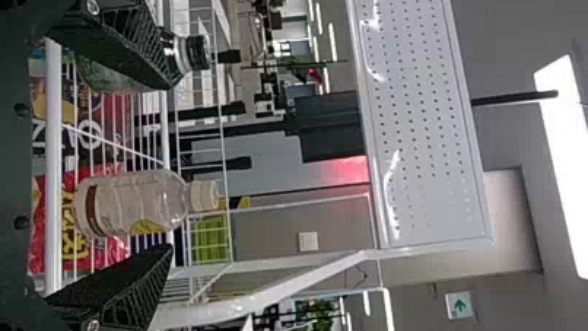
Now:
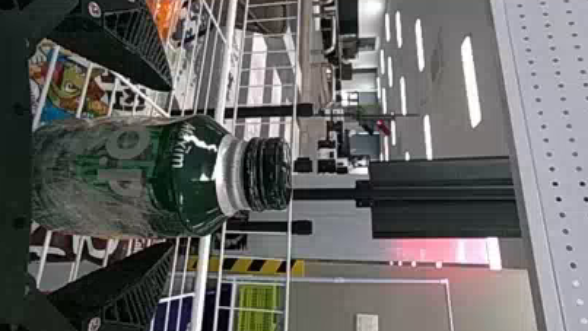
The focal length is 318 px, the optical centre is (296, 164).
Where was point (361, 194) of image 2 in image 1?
[288, 125]
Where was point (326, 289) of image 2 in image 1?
[270, 217]
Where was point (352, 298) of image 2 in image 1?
[294, 220]
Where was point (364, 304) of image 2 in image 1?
[304, 223]
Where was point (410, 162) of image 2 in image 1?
[330, 95]
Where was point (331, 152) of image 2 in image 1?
[268, 104]
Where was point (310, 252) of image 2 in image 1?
[252, 188]
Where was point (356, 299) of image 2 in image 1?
[298, 220]
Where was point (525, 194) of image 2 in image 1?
[358, 78]
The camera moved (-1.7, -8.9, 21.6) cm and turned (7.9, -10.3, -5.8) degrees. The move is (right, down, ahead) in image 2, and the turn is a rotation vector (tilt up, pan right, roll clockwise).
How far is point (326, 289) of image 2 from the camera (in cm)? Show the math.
Match in image 1: (270, 217)
Lens distortion: small
With the camera's turn undone = (270, 217) rotated by (-7.9, 10.3, 5.8) degrees = (320, 263)
Shift in y = 263 − 289 = -26 px
Pixels from centre = 263 − 164 = 99 px
Depth = (focal length × move down − pixels from centre × move ahead) ÷ shift = (318 × (-8.9) − 99 × 21.6) ÷ (-26) = (-2830.2 − 2138.4) ÷ (-26) = -4968.6 ÷ (-26) = 191.1 cm
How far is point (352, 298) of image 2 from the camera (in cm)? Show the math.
Match in image 1: (294, 220)
Lens distortion: small
With the camera's turn undone = (294, 220) rotated by (-7.9, 10.3, 5.8) degrees = (344, 270)
Shift in y = 270 − 298 = -28 px
Pixels from centre = 270 − 164 = 106 px
Depth = (focal length × move down − pixels from centre × move ahead) ÷ shift = (318 × (-8.9) − 106 × 21.6) ÷ (-28) = (-2830.2 − 2289.6) ÷ (-28) = -5119.8 ÷ (-28) = 182.8 cm
